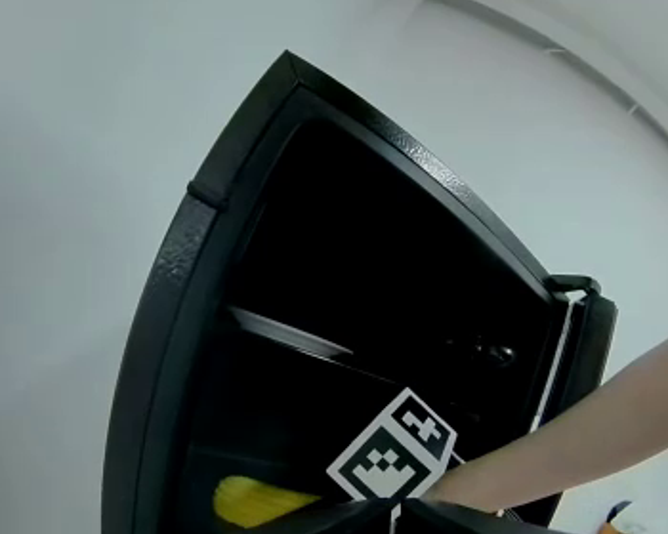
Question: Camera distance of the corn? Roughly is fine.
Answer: about 0.24 m

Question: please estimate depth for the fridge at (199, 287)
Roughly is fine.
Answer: about 0.15 m

